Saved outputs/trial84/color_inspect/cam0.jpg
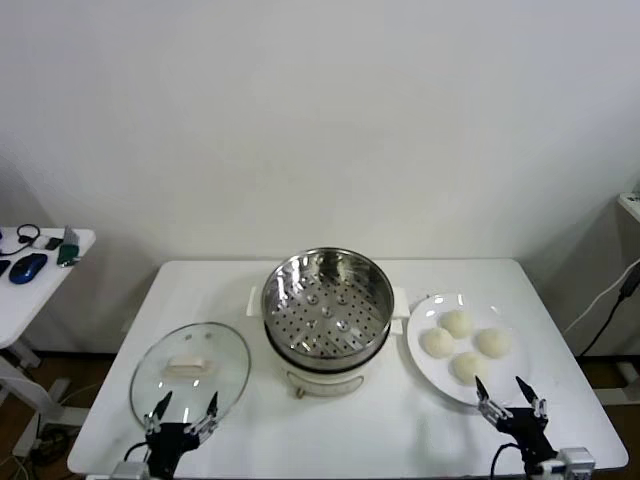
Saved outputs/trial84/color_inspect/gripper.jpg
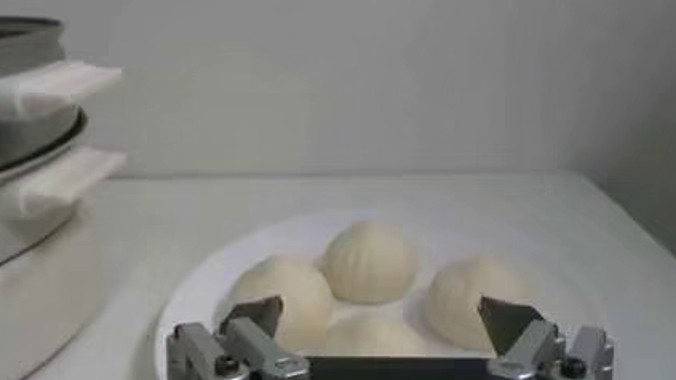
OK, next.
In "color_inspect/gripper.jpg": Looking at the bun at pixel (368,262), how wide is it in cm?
7.5 cm
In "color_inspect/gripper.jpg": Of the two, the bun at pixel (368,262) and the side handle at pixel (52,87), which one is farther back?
the bun
